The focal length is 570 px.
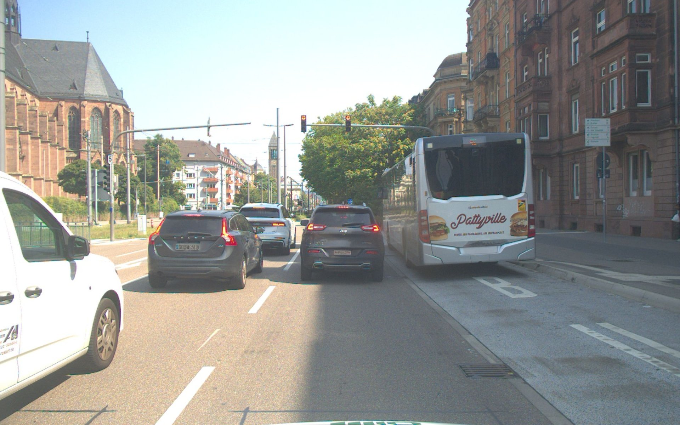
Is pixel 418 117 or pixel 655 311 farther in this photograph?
pixel 418 117

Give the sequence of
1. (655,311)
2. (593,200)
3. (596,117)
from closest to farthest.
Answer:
(655,311) → (596,117) → (593,200)

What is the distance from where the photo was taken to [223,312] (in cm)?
860

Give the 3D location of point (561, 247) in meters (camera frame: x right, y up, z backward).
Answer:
(7.62, -1.28, -20.20)

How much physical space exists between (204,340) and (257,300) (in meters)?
2.85

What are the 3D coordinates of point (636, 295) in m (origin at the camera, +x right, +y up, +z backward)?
(4.64, -1.32, -9.12)

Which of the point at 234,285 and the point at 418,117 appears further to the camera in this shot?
the point at 418,117

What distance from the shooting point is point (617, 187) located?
26.4 m

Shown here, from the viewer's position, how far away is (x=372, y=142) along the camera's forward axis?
68.6m

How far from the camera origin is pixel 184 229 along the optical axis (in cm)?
1098

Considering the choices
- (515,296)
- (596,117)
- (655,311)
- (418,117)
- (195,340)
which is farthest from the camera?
(418,117)

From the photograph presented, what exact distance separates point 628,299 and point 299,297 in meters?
5.43

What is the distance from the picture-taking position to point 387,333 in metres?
7.22

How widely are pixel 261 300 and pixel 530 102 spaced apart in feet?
95.2

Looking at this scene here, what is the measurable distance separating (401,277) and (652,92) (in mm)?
16100

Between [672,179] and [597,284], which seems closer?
[597,284]

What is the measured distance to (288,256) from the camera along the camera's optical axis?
1870cm

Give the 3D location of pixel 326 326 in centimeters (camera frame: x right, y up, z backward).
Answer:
(-26, -149, -762)

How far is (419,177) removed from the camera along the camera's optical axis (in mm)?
12343

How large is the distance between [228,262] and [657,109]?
65.4 ft

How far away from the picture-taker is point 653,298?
866 cm

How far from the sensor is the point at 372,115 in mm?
69576

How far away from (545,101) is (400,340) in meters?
30.5
